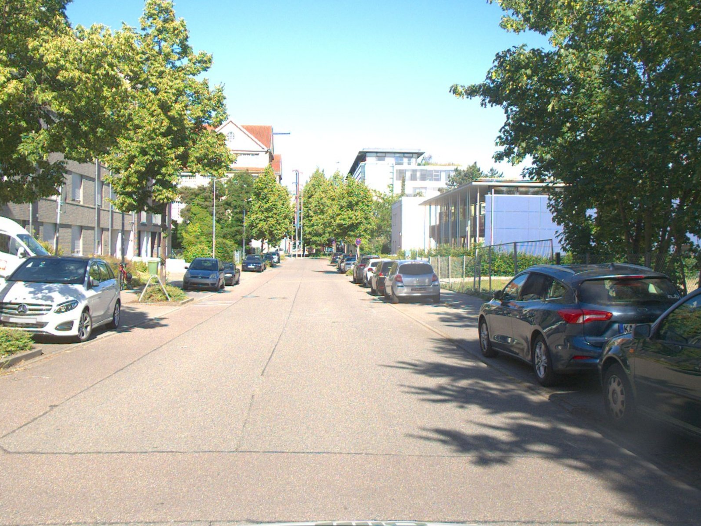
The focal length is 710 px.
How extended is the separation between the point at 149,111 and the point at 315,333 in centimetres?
1290

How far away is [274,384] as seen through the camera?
895 cm

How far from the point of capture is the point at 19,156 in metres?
10.4

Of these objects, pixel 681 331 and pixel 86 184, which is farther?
pixel 86 184

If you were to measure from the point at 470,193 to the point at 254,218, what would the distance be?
76.2 ft

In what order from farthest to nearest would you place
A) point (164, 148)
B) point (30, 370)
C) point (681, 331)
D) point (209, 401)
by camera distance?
point (164, 148)
point (30, 370)
point (209, 401)
point (681, 331)

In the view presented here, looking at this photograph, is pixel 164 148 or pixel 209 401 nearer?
pixel 209 401

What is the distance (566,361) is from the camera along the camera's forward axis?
8.51m

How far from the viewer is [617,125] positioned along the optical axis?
13940 mm

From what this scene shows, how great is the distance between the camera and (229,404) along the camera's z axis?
758 cm

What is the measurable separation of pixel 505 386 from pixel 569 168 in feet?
30.3

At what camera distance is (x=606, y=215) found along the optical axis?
19.8 m

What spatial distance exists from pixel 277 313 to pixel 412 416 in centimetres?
1382

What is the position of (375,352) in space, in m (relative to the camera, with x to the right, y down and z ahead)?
(0.42, 1.46, 12.11)

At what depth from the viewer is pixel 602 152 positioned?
16926 mm

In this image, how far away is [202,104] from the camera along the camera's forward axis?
24836 millimetres

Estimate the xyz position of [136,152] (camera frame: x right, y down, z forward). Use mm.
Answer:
(-6865, -3376, 22504)

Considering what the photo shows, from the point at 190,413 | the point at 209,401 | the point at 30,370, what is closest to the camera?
the point at 190,413

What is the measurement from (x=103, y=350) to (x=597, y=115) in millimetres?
9998

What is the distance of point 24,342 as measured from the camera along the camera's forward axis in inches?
435

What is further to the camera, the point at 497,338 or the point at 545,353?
the point at 497,338

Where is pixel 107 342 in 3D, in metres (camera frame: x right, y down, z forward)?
(-4.66, 1.46, 13.50)

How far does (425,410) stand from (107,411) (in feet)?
10.8
